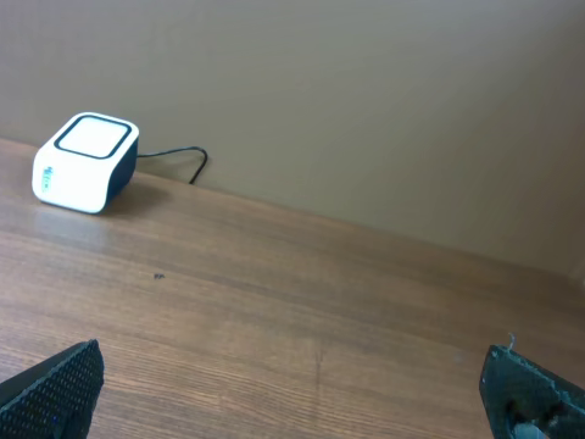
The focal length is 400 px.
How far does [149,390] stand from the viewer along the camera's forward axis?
287 millimetres

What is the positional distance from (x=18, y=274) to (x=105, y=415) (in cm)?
17.5

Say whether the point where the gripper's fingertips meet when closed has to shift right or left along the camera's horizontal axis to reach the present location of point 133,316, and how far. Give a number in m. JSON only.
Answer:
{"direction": "left", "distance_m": 0.140}

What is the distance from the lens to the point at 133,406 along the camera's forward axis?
27.2cm

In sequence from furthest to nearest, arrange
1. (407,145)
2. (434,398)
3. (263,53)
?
(407,145)
(263,53)
(434,398)

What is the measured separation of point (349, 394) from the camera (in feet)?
1.086

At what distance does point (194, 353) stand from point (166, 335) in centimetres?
3.0

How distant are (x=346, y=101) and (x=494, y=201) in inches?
11.31

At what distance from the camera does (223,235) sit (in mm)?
507

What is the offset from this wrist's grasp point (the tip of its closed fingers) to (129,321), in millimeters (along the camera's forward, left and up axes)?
(247, 141, -54)

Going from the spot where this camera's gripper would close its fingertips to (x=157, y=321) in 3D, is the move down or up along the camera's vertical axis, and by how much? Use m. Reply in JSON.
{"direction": "down", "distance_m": 0.056}

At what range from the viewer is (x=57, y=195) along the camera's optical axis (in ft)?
1.527

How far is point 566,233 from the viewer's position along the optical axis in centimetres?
64.6

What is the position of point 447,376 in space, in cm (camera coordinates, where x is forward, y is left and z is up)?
(38.0, -15.0, -15.1)

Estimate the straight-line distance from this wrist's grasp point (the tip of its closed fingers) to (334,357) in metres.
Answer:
0.288

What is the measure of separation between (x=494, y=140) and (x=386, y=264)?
9.79 inches

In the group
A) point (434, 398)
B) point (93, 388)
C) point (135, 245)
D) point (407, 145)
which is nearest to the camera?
point (93, 388)

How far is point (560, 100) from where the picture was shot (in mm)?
558

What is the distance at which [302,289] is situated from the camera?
1.464ft

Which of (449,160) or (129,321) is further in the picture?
(449,160)

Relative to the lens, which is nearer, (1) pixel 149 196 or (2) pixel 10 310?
(2) pixel 10 310

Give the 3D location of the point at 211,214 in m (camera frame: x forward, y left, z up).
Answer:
(0.552, 0.113, 0.008)

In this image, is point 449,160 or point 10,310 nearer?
point 10,310

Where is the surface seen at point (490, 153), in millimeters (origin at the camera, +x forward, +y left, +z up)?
(594, -299, 100)

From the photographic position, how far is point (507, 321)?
1.628 feet

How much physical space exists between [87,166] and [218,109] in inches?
8.09

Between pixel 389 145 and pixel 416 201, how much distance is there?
10.5 cm
